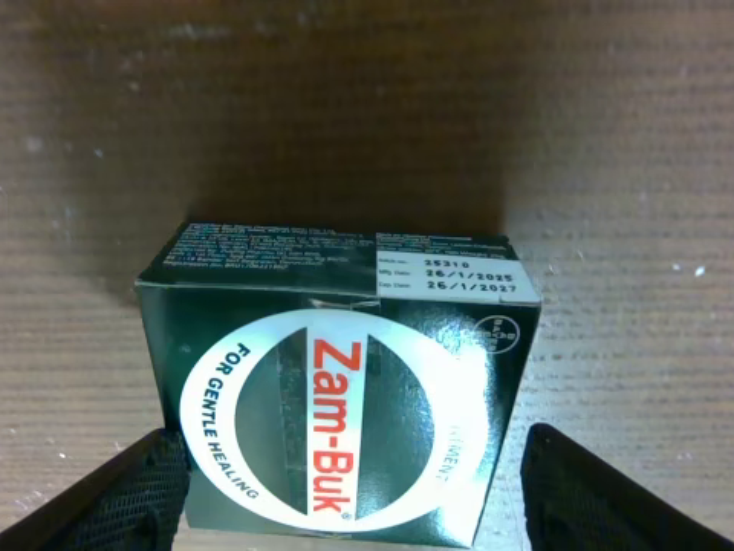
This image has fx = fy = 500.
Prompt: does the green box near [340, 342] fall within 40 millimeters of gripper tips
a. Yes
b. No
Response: a. Yes

